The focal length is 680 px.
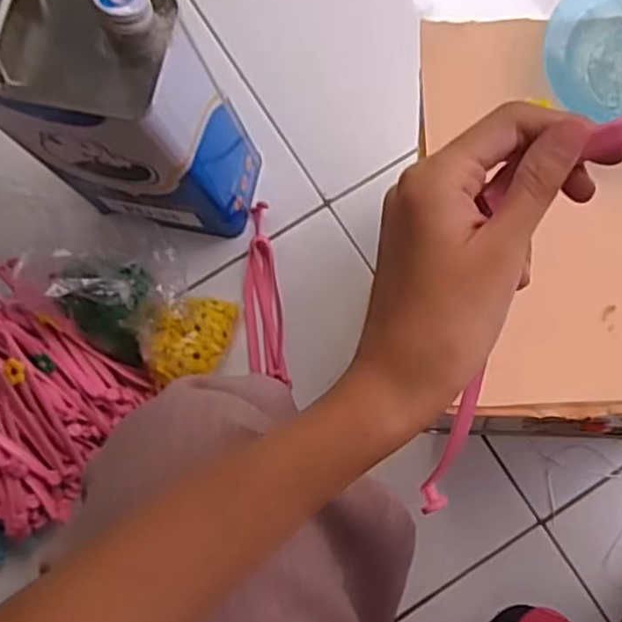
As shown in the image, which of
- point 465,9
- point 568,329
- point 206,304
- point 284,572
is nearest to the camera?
point 284,572

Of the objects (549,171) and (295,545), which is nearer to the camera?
(549,171)

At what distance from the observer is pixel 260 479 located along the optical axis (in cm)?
23.3

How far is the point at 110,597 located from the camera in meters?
0.239

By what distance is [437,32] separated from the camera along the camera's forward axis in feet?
1.610

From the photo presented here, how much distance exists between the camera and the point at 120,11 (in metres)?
0.522

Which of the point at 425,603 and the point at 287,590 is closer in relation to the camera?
the point at 287,590

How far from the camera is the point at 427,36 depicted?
0.493 metres

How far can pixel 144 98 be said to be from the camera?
0.532 meters

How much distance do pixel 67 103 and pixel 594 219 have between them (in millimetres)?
402

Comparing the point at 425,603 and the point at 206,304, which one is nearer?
the point at 425,603

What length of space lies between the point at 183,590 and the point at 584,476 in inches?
19.44

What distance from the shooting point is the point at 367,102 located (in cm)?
78.6

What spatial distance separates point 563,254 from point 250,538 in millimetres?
295

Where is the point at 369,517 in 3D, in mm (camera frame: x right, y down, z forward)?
(32, 108, 344)

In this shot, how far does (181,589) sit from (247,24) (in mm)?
720

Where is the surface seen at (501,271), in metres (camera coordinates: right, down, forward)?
(0.066, -0.013, 0.225)

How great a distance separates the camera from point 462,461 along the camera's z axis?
638 millimetres

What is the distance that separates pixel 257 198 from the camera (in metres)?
0.756

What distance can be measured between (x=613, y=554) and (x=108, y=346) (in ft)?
1.740

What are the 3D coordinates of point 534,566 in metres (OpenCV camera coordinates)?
(0.217, 0.247, 0.609)

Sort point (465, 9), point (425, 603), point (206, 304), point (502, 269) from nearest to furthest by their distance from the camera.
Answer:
point (502, 269), point (425, 603), point (206, 304), point (465, 9)

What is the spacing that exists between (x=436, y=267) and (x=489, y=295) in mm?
20
